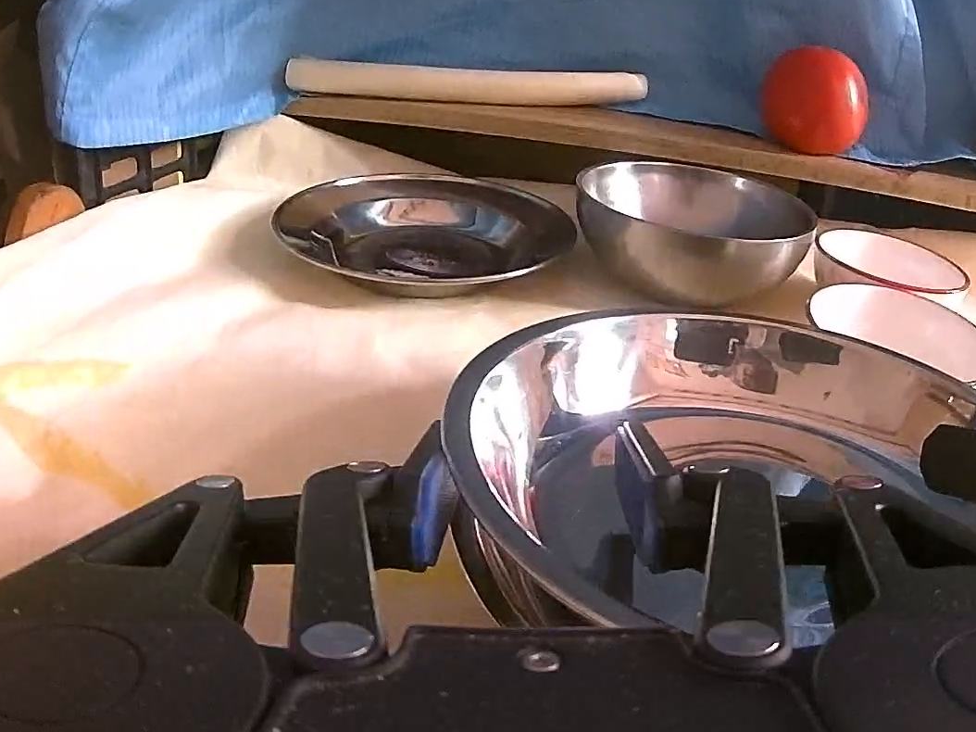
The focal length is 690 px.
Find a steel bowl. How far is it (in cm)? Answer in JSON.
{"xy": [684, 234], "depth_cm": 30.5}
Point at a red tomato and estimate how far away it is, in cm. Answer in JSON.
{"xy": [813, 93], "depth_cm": 38.1}
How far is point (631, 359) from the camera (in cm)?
20.3
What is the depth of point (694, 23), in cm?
44.1
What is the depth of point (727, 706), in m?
0.050
